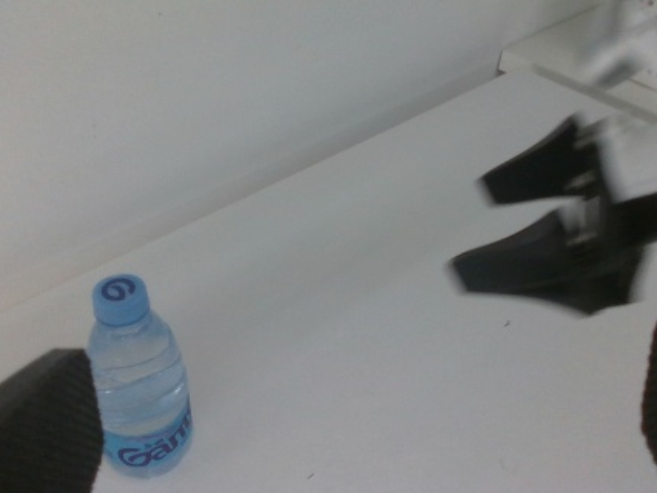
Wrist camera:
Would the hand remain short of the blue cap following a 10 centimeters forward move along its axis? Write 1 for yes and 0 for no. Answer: 1
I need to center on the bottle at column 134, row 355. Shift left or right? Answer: left
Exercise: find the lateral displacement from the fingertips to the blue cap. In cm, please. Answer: 13 to the left
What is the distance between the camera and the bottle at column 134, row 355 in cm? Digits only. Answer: 43
